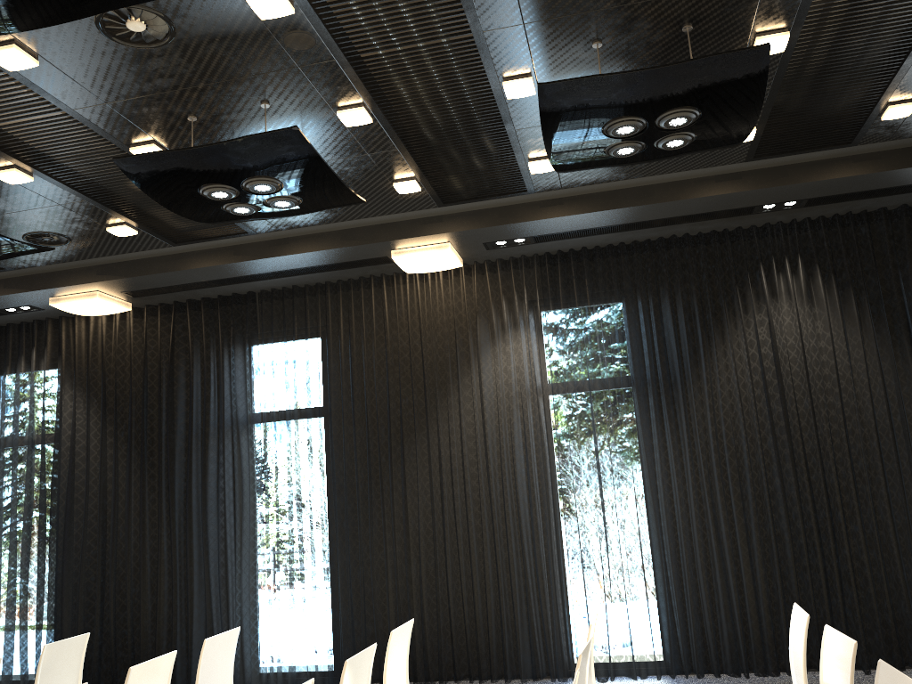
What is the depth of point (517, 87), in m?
4.29
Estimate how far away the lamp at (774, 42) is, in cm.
406.2
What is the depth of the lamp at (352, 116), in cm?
450.2
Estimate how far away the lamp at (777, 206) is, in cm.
615.3
